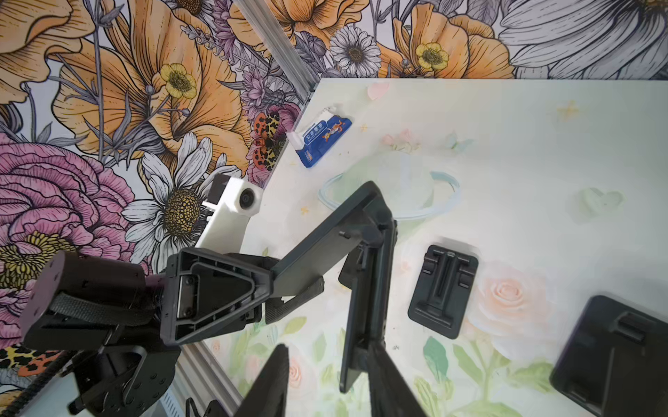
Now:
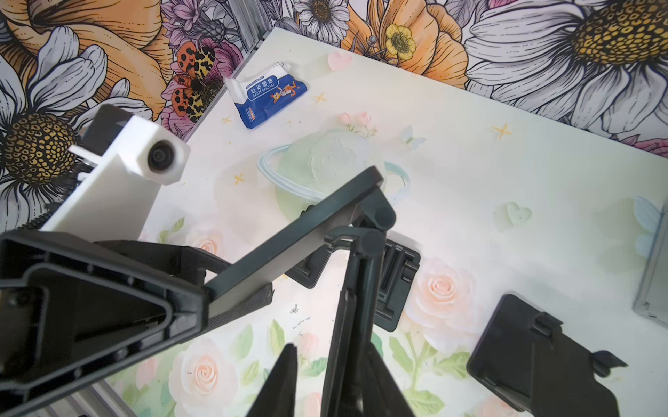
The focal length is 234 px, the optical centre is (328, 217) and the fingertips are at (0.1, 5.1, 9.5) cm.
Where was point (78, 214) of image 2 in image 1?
[209, 239]
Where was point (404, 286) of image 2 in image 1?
[461, 292]
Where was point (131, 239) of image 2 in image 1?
[235, 252]
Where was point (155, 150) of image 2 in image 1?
[243, 195]
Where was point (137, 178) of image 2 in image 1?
[235, 214]
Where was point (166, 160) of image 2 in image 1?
[250, 200]
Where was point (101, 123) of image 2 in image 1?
[215, 185]
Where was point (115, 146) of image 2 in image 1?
[222, 197]
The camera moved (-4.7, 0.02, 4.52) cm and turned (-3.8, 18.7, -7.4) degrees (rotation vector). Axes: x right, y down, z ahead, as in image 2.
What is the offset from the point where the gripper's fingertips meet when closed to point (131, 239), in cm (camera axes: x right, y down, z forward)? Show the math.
Match in image 1: (235, 252)
Lens distortion: small, but non-square pixels can throw off triangulation
Depth ≈ 15.8 cm
Right of the camera ≈ -13.3 cm
Down from the camera ≈ 1.3 cm
Offset = (right, down, depth) − fingertips = (-13.3, 1.3, 15.8) − (0.1, 5.1, 9.5) = (-13.4, -3.8, 6.3) cm
If I closed now, would that point be between the fingertips? no
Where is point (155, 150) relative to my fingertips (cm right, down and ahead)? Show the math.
Match in image 1: (243, 195)
Lens distortion: small, but non-square pixels can throw off triangulation
Depth ≈ 15.0 cm
Right of the camera ≈ -11.1 cm
Down from the camera ≈ -4.0 cm
Offset = (right, down, depth) − fingertips = (-11.1, -4.0, 15.0) − (0.1, 5.1, 9.5) = (-11.2, -9.1, 5.5) cm
If I closed now, would that point be between the fingertips? no
